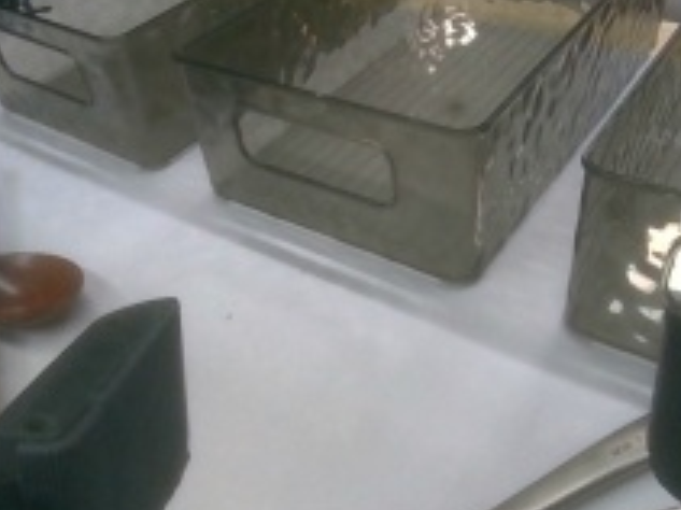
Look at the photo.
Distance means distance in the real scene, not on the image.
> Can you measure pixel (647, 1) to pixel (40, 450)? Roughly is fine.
around 41 cm
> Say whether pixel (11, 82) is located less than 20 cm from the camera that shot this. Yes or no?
no
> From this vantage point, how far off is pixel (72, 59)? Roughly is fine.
around 39 cm
